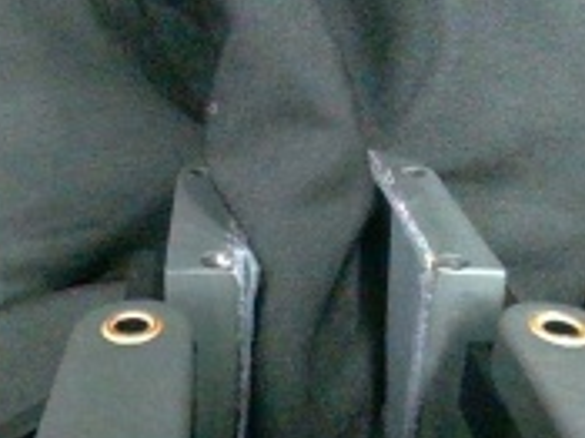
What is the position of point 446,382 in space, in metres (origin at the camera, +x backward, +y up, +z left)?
(-0.082, -0.018, -0.017)

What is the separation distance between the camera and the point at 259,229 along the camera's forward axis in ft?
0.292

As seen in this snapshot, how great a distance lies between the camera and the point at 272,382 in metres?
0.090

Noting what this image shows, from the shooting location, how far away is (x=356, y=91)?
0.101 metres

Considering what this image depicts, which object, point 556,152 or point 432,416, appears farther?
point 556,152

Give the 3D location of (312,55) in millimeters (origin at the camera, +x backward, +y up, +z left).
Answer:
(-89, 20, -2)

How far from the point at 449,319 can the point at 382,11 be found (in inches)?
1.64

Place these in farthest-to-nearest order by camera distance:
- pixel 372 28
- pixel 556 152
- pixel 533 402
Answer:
pixel 556 152
pixel 372 28
pixel 533 402

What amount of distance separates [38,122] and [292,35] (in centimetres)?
4.8

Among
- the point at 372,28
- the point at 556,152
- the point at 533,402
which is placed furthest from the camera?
the point at 556,152

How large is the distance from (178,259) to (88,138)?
41 millimetres

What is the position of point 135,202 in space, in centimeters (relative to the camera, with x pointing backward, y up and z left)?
(-11.1, 0.3, 2.4)

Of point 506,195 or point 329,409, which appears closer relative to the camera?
point 329,409

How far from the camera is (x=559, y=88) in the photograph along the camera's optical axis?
4.37 inches

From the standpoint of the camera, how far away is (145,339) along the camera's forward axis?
70 mm

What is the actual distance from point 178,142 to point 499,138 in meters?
0.049

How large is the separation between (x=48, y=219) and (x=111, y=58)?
0.027 meters

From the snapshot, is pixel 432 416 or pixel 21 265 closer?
pixel 432 416

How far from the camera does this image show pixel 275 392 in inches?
3.57

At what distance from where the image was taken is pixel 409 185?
95 mm

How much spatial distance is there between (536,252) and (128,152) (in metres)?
0.068

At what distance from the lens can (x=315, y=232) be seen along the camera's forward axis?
91mm

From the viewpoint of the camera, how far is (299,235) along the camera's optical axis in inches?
3.54
